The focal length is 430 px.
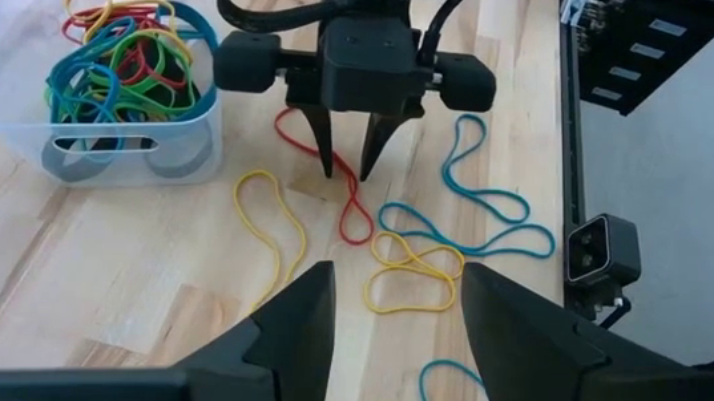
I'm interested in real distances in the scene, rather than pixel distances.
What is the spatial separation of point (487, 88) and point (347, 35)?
0.107 metres

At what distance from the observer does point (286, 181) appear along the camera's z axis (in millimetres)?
340

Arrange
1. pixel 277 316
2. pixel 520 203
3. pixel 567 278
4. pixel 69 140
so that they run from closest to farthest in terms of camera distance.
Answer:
pixel 277 316 < pixel 69 140 < pixel 567 278 < pixel 520 203

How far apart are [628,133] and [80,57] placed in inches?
69.26

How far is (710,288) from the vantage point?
1.315 m

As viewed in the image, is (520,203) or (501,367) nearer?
(501,367)

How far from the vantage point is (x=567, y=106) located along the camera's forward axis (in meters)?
0.430

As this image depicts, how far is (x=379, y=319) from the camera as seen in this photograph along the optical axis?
29.8 centimetres

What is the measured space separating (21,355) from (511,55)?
0.483 metres

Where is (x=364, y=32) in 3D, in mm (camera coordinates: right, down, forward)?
(4, -91, 233)

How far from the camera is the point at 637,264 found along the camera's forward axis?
0.947 feet

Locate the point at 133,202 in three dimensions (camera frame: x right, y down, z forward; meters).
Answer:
(-0.162, 0.002, 0.312)

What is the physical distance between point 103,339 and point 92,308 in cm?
2.2

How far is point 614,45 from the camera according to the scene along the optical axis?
0.609 meters

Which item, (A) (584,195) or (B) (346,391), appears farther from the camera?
(A) (584,195)

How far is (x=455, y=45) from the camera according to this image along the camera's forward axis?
0.449m

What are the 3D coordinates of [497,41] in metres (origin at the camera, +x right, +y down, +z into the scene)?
(0.152, -0.171, 0.462)

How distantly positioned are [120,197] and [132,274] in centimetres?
6.1

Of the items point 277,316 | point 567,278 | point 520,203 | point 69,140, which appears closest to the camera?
point 277,316

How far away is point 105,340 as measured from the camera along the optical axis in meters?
0.265

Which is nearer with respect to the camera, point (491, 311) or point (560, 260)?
point (491, 311)

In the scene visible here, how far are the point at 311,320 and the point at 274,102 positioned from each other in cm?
32.5

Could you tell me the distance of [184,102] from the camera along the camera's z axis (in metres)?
0.318
